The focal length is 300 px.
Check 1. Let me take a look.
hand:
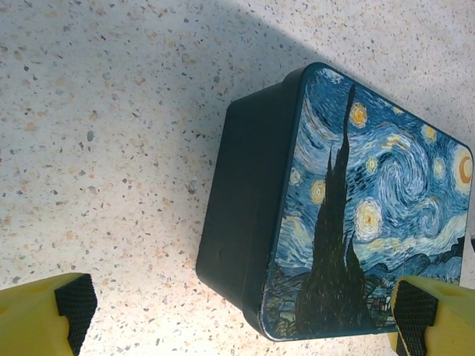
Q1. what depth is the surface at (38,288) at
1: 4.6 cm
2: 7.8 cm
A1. 2

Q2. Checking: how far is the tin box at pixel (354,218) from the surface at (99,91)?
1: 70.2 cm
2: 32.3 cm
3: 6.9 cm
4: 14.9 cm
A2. 4

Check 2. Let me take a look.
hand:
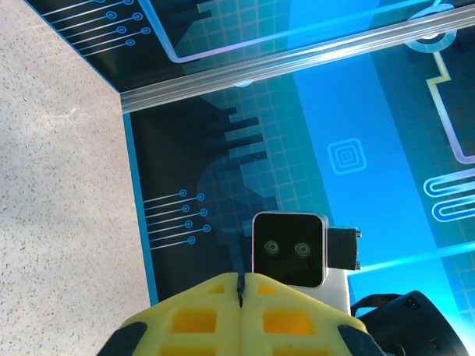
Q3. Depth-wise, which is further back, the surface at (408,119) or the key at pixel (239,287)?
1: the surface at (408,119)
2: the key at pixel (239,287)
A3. 1

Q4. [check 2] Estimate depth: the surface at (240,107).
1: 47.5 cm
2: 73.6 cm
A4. 2

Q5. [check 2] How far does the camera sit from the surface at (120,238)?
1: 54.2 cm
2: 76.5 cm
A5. 1

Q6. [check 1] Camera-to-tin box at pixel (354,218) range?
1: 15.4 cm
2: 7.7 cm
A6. 1

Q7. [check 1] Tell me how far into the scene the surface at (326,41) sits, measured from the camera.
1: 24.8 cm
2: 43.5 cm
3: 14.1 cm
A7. 1

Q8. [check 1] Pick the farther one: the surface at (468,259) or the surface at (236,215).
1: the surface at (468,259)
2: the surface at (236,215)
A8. 1

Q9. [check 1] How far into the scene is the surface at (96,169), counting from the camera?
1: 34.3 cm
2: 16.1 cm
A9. 2

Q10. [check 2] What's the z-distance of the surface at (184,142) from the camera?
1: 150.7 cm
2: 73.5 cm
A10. 2

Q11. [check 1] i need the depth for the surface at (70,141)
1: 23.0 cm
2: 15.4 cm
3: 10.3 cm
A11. 2

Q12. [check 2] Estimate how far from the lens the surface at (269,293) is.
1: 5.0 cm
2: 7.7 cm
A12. 2

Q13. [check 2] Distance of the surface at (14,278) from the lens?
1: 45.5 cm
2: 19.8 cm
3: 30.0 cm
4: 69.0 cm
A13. 3

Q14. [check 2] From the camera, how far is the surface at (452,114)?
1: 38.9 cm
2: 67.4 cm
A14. 2

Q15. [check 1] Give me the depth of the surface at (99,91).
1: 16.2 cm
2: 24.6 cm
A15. 1

